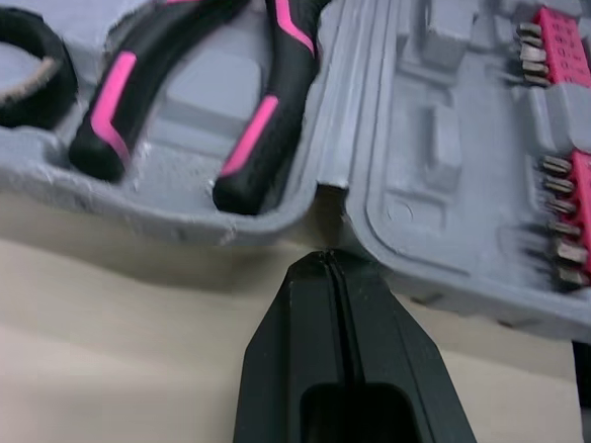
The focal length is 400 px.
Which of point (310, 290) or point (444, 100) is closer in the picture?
point (310, 290)

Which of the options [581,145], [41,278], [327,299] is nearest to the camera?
[327,299]

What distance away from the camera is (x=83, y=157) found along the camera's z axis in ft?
0.31

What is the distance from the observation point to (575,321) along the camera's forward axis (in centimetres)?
9.1

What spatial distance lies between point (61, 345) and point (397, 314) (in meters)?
0.07

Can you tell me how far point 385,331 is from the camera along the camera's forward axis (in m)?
0.07

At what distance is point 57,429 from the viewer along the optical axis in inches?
3.22

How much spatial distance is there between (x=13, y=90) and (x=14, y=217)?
32 mm

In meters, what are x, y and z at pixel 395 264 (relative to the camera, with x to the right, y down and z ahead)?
(0.022, 0.010, 0.089)

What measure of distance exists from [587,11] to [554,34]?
51mm

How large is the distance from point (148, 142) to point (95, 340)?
0.175 ft

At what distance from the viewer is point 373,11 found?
14.0 cm

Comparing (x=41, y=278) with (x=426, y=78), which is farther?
(x=426, y=78)

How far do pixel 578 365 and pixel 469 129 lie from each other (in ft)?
0.26

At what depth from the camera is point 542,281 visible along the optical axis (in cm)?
11.0

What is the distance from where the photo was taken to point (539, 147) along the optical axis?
12.8 centimetres

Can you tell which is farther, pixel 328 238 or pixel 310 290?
pixel 328 238

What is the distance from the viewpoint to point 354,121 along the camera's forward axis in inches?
4.32

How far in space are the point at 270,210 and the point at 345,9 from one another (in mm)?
82

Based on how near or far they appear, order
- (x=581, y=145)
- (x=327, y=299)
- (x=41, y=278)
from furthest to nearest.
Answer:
1. (x=581, y=145)
2. (x=41, y=278)
3. (x=327, y=299)

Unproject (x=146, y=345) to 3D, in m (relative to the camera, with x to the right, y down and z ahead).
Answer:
(-0.035, 0.029, 0.092)

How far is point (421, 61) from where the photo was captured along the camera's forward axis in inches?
5.58

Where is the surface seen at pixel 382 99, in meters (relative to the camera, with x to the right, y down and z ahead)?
(0.024, -0.035, 0.114)
